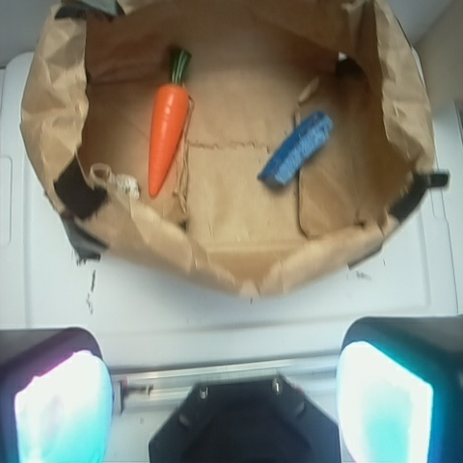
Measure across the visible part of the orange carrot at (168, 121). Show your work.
Real size ≈ 12.4 cm
Edges: (159, 191), (179, 50)
Size in the image = sqrt((179 - 159)^2 + (191 - 50)^2) = 142 px
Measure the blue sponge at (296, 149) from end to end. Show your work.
Real size ≈ 7.5 cm
Edges: (265, 184), (328, 116)
Size in the image = sqrt((328 - 265)^2 + (184 - 116)^2) = 93 px
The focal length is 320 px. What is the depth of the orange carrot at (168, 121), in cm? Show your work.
Depth = focal length * real size / size in the image = 320 * 12.4 / 142 = 27.9 cm
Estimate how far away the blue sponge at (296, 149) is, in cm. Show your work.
Depth = focal length * real size / size in the image = 320 * 7.5 / 93 = 25.8 cm
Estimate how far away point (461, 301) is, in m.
0.281
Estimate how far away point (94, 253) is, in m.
0.270
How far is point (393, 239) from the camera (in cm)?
28.7
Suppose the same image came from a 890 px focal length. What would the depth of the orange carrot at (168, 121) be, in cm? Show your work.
Depth = focal length * real size / size in the image = 890 * 12.4 / 142 = 77.7 cm
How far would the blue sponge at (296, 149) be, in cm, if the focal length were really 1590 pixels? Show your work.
Depth = focal length * real size / size in the image = 1590 * 7.5 / 93 = 128.2 cm
